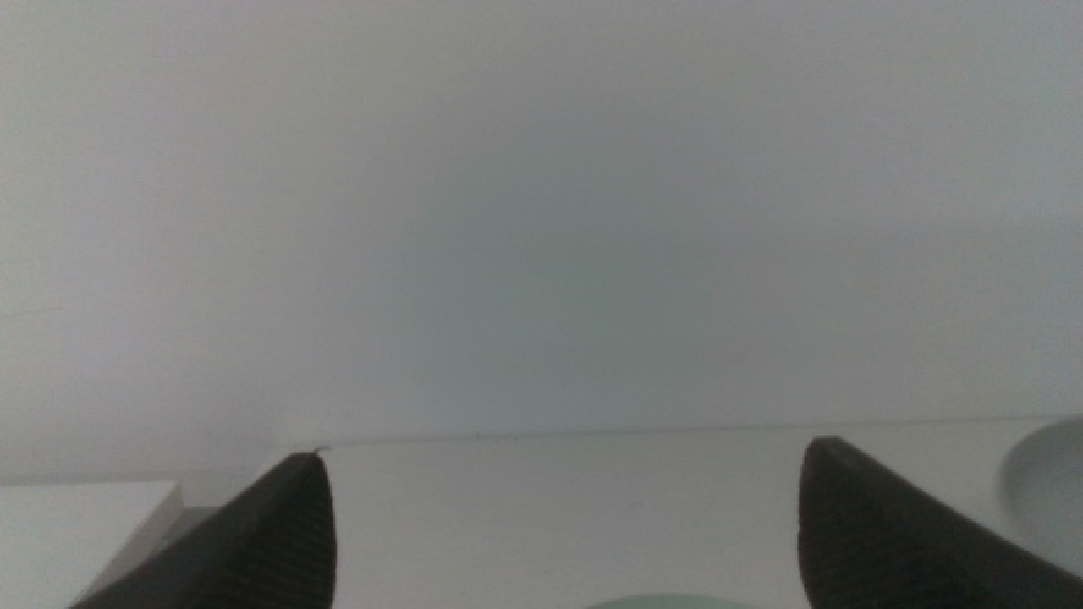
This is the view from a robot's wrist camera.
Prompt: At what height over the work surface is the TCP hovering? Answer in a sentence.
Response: The tips are 22.5 centimetres up.

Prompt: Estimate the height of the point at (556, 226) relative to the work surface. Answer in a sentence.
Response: Its height is 18.1 centimetres.

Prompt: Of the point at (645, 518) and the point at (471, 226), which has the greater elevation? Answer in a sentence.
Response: The point at (471, 226) is higher.

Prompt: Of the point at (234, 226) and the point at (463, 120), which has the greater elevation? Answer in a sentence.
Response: The point at (463, 120) is higher.

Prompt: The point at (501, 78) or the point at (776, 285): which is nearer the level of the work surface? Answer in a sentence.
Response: It's the point at (776, 285).

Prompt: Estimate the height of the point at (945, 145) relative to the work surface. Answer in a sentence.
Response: Its height is 23.3 centimetres.

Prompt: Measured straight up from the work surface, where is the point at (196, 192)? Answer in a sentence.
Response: Its height is 21.6 centimetres.

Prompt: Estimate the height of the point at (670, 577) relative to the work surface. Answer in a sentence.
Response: Its height is 0.0 centimetres.

